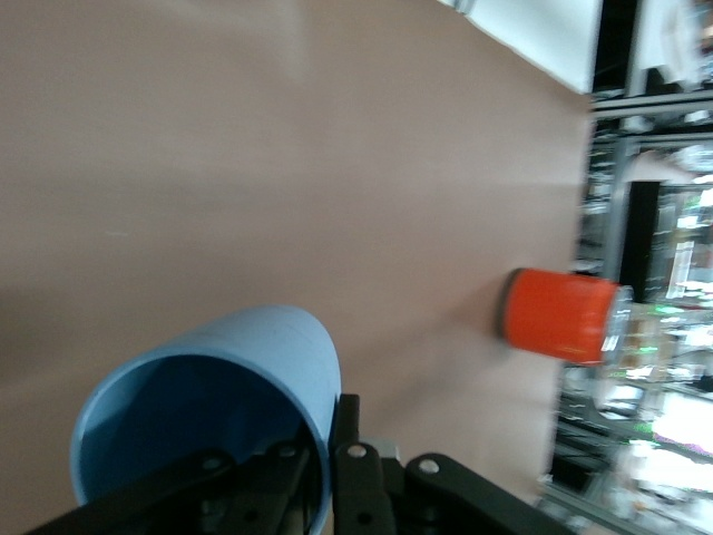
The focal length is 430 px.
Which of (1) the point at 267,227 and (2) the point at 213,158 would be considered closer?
(2) the point at 213,158

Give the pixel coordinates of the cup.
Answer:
(240, 363)

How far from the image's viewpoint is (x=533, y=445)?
4.050 ft

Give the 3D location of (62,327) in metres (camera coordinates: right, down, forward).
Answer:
(-0.216, 0.040, 0.311)

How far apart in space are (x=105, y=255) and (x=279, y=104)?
215 mm

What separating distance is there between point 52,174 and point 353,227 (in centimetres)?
31.3

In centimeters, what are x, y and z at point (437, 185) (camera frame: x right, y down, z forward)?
(11.8, -13.2, 65.9)

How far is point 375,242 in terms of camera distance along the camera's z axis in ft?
1.862

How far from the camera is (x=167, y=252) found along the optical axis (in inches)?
14.21

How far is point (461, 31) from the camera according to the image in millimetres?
651

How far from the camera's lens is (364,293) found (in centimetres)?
56.4

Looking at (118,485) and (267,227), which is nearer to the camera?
(118,485)

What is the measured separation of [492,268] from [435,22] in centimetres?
45.3

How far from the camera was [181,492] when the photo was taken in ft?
0.329

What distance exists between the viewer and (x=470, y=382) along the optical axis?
851 millimetres

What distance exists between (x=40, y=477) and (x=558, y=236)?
3.784ft

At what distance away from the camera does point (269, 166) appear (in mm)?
425

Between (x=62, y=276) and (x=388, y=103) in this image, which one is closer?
(x=62, y=276)
